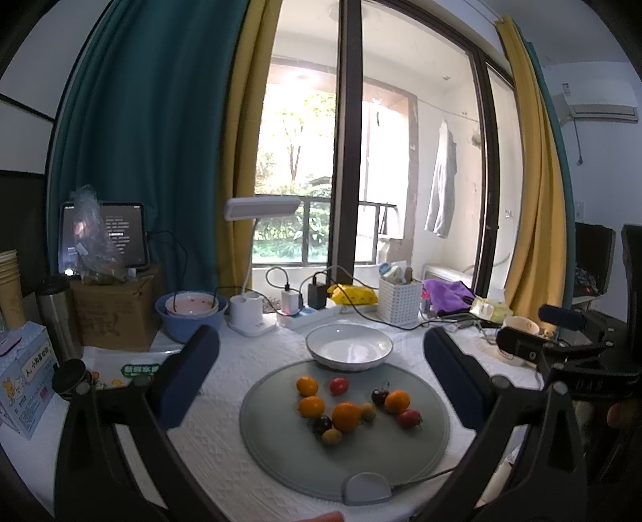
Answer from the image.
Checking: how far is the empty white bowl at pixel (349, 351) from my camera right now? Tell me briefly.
19.1 inches.

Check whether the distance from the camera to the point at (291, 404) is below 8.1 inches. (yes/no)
no

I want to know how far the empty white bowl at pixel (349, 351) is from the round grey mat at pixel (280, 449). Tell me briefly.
About 10.8 inches apart.

